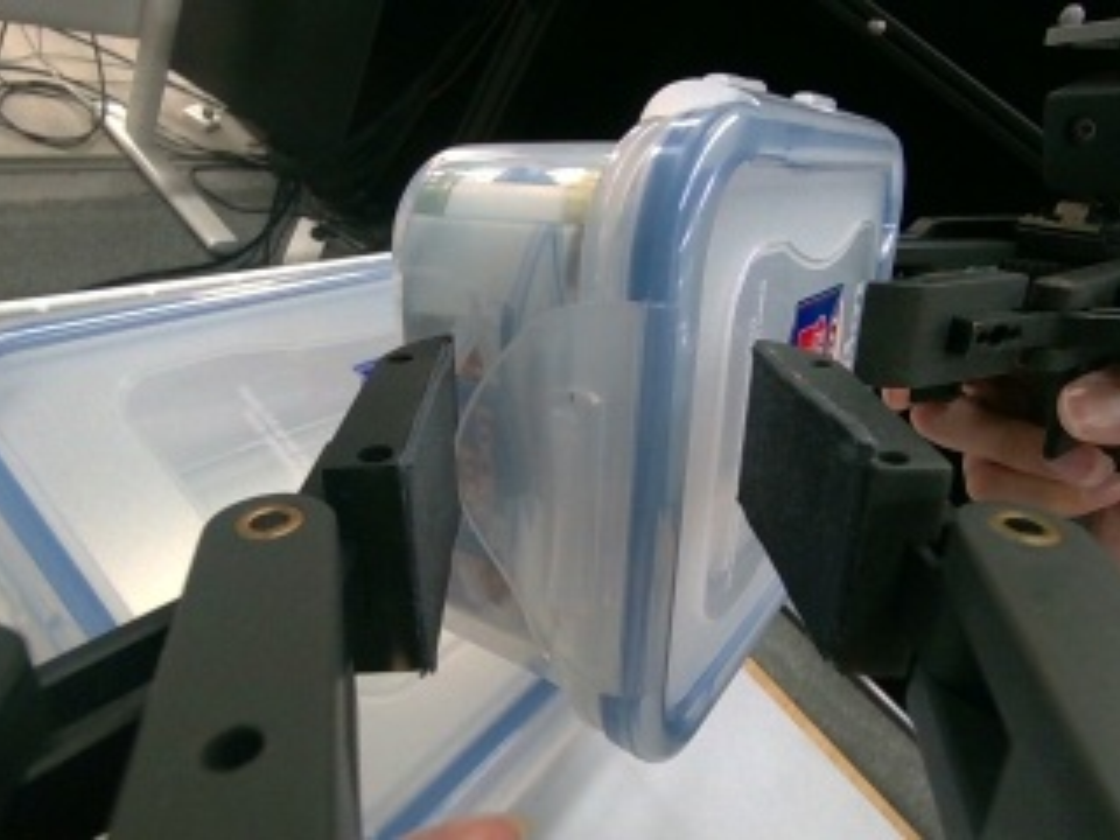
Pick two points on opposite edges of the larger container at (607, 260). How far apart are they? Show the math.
True span ~ 10.3 cm
Edges: (507, 656), (697, 81)
Span in the image = sqrt((697 - 507)**2 + (656 - 81)**2) = 606 px
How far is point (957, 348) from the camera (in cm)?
17.2
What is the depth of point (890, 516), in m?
0.081
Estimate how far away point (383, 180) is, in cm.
167.4
